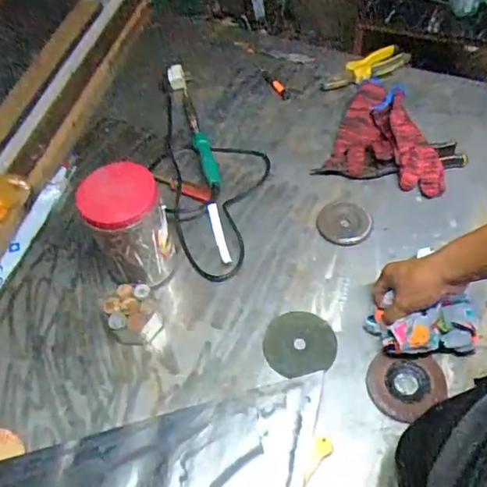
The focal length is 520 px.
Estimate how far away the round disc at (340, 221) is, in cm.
81.0
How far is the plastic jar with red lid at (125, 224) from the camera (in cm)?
72.3
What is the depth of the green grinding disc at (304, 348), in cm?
70.8
